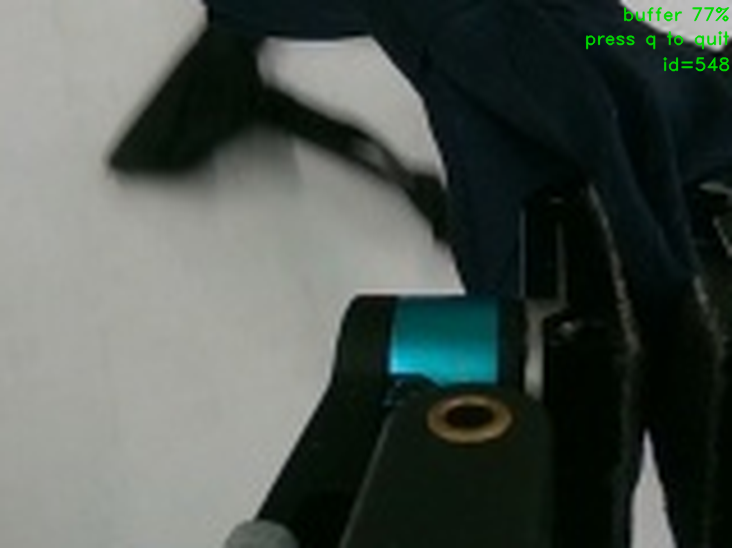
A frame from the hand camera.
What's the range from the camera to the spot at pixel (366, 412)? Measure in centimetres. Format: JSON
{"value_cm": 8.1}
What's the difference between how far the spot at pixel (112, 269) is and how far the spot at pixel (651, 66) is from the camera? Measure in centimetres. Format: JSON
{"value_cm": 16.5}
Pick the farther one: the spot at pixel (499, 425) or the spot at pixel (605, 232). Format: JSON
{"value": "spot at pixel (605, 232)"}
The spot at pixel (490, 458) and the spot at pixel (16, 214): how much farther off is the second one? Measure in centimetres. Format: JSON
{"value_cm": 21.8}
